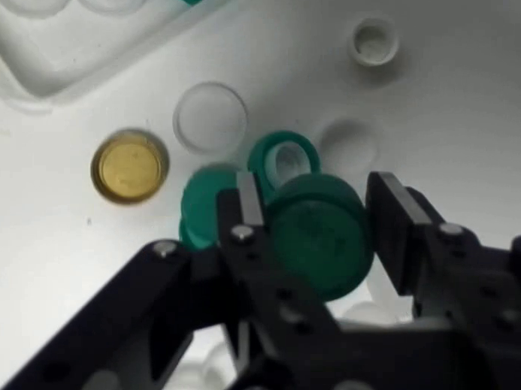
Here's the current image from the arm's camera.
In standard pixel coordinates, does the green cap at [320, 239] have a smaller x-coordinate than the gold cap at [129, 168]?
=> no
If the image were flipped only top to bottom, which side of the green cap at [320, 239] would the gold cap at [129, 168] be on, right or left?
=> left
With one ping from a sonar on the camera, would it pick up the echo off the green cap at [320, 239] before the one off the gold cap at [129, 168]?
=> yes
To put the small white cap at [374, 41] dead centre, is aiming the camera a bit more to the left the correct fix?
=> no
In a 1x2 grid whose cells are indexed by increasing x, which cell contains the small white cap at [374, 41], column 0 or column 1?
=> column 1
